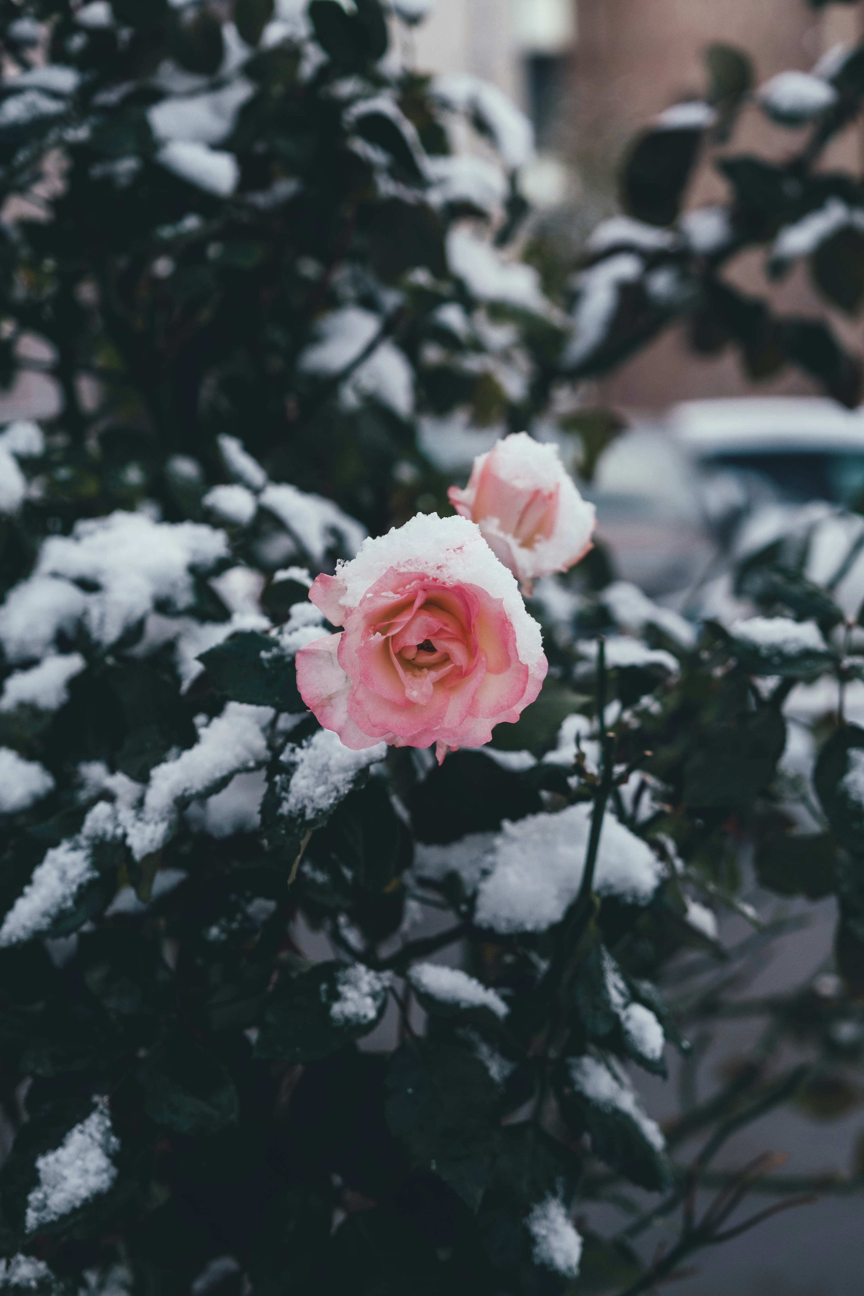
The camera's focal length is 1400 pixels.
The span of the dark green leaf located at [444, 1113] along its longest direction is 59 mm.
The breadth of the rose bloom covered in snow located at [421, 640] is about 69 mm.
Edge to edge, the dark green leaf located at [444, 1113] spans 37 mm.
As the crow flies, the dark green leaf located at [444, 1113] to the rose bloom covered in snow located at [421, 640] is 174 mm.
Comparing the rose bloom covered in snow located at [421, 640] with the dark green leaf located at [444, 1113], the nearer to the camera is the rose bloom covered in snow.
